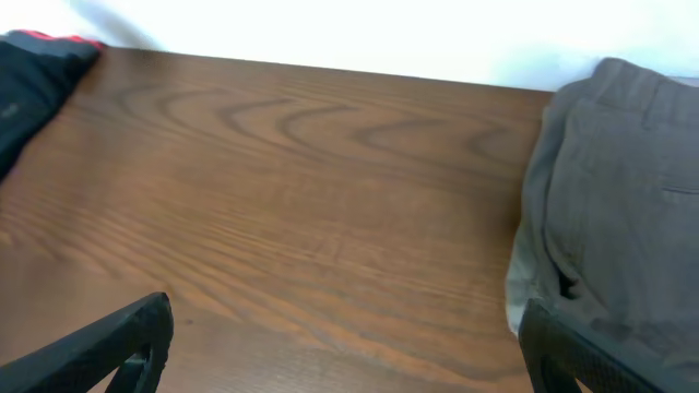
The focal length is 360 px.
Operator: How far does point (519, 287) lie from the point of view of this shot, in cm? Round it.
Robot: approximately 32 centimetres
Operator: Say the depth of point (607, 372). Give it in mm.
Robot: approximately 65 millimetres
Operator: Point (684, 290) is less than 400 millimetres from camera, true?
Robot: yes
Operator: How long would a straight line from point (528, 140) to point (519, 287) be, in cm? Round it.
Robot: approximately 18 centimetres
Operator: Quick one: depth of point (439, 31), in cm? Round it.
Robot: approximately 40 centimetres
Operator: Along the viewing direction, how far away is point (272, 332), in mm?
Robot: approximately 357 millimetres
